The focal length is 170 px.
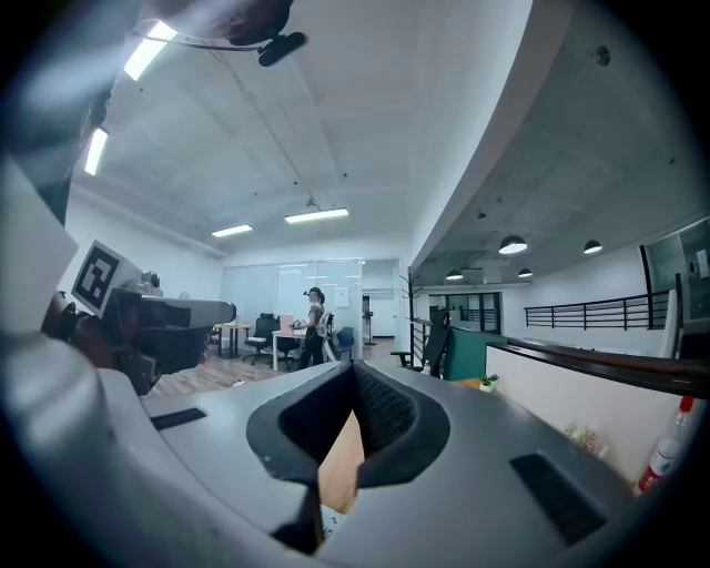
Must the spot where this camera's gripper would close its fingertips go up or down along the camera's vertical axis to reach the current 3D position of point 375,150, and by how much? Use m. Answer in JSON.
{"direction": "up", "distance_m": 2.290}

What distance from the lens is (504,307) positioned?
4.62 m

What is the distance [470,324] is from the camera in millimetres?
5049

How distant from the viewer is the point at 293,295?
13.050ft

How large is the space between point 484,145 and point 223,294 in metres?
6.07

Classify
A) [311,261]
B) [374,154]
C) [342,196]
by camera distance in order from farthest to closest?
1. [311,261]
2. [342,196]
3. [374,154]

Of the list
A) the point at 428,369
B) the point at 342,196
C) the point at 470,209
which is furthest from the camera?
the point at 342,196

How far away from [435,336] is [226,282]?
5.44 metres

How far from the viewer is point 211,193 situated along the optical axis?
10.182 feet

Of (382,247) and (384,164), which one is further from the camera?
(382,247)

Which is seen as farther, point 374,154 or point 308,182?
point 308,182

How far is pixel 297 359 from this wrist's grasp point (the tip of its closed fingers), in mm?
3706

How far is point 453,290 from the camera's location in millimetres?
5038

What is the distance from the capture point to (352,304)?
3708 millimetres

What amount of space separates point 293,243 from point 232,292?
2.36 metres

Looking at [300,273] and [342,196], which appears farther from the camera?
[300,273]

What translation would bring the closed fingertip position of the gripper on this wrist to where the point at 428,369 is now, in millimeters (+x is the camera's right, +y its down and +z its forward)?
(743, 830, 1360)

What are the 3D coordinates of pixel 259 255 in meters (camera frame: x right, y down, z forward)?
(-2.630, -0.694, 4.250)

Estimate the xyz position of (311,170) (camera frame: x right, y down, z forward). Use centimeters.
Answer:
(-83.8, -215.2, 286.8)

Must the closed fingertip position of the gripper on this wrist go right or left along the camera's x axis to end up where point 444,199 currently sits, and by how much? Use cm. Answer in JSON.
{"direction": "right", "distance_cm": 90.9}

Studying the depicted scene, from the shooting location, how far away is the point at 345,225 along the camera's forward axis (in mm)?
4014

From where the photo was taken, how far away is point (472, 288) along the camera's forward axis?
4.88m

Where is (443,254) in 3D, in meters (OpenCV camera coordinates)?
(2.966, -0.876, 5.184)

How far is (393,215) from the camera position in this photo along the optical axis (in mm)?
3878

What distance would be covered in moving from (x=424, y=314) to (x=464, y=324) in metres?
1.46

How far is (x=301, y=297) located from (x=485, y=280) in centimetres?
544.2

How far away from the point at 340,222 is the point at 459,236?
127.42 inches
